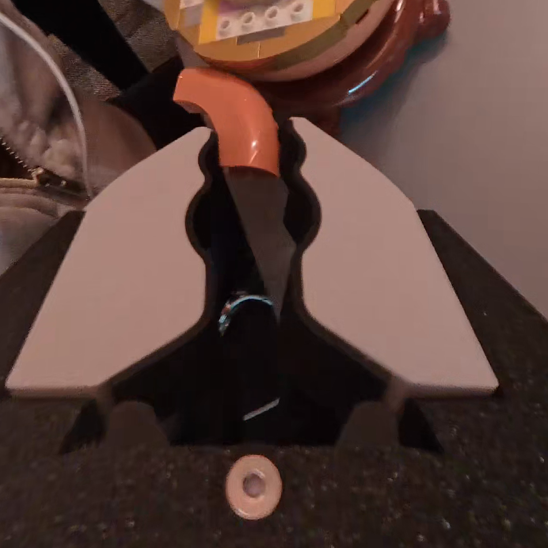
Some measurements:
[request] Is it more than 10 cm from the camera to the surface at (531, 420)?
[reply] No
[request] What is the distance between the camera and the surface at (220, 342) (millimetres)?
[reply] Around 283 mm.
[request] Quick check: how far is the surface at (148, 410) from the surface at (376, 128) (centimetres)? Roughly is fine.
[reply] Around 14 cm, point to point.
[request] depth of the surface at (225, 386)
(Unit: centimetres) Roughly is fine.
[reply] Somewhere near 28 cm.
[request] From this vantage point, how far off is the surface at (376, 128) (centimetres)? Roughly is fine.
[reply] The camera is 17 cm from the surface at (376, 128).
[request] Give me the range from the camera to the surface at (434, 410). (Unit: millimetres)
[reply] The depth is 67 mm.
